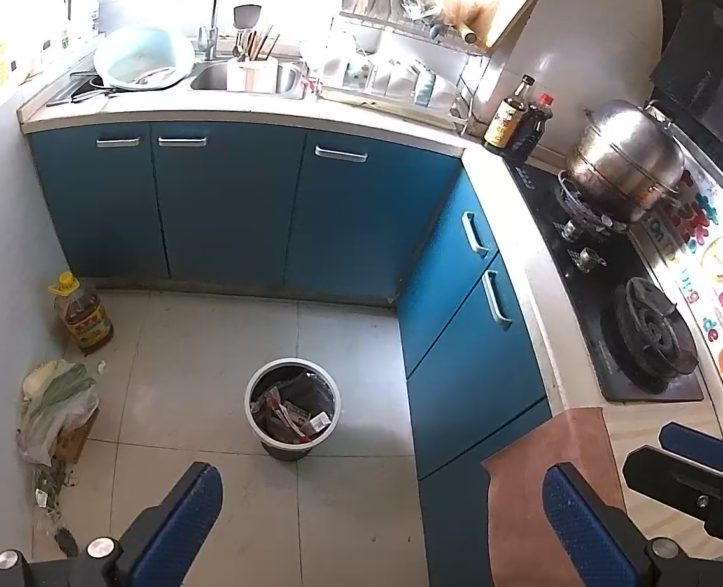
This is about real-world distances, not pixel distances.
**Question:** Measure pixel (x=544, y=440) to pixel (x=113, y=87), straight line. Answer in a sentence.
**Answer:** The distance is about 129.3 cm.

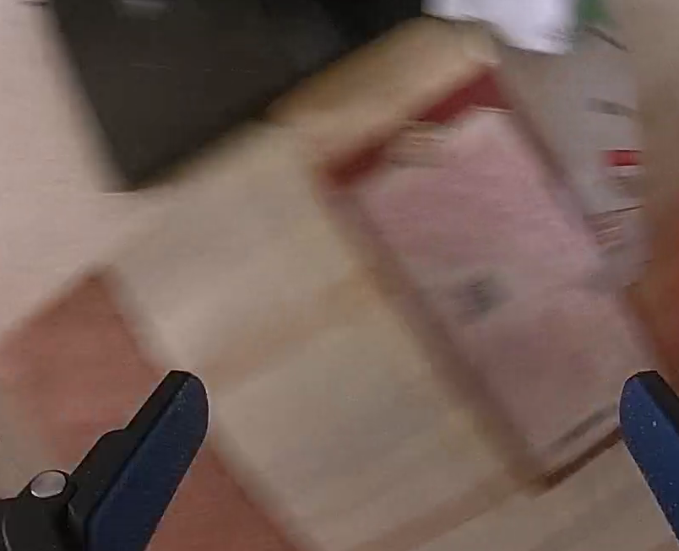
**Question:** Measure pixel (x=264, y=132) to pixel (x=623, y=329), straight line. Answer in a sentence.
**Answer:** The distance is about 11.3 cm.

